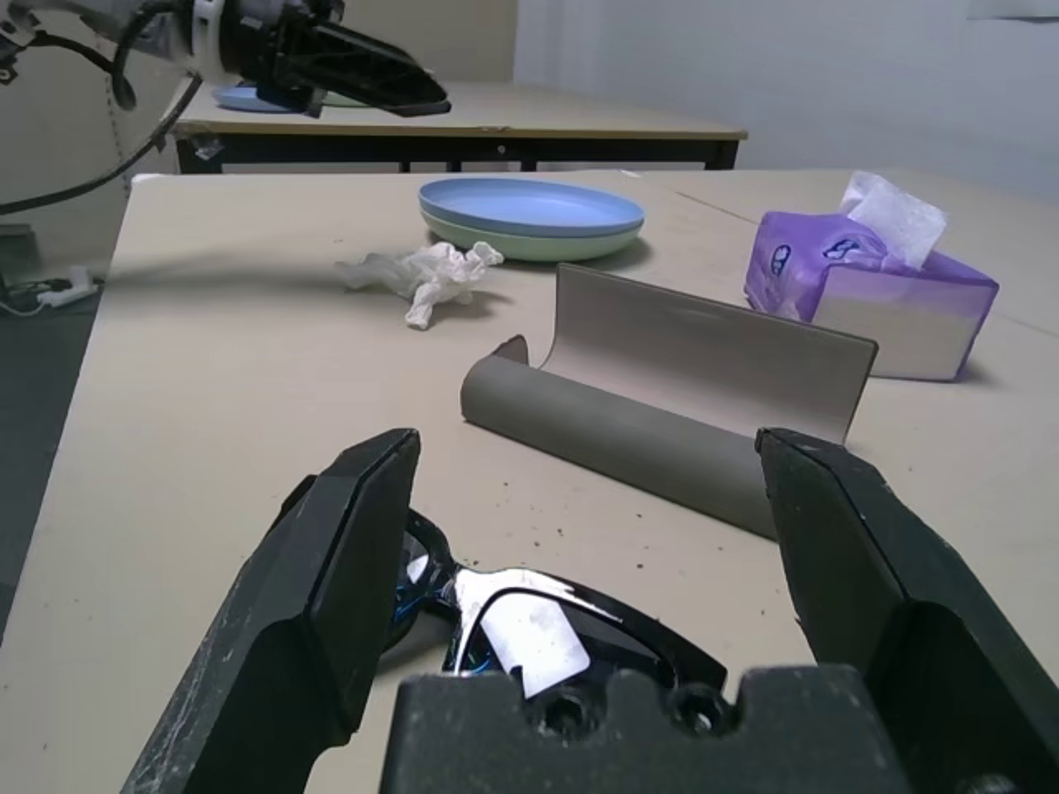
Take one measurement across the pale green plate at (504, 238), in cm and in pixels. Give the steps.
Physical size ≈ 14.5 cm
Opposite edges: (436, 234), (622, 247)
Apparent size = √((622 − 436)² + (247 − 234)²) = 186 px
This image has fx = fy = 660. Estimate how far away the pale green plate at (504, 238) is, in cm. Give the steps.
Depth = focal length × physical size ÷ apparent size = 660 × 14.5 ÷ 186 = 51.5 cm
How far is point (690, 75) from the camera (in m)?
2.176
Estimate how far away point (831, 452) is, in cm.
10.6
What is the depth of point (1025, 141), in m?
1.381
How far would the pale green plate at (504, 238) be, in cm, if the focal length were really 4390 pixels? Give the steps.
Depth = focal length × physical size ÷ apparent size = 4390 × 14.5 ÷ 186 = 342.2 cm
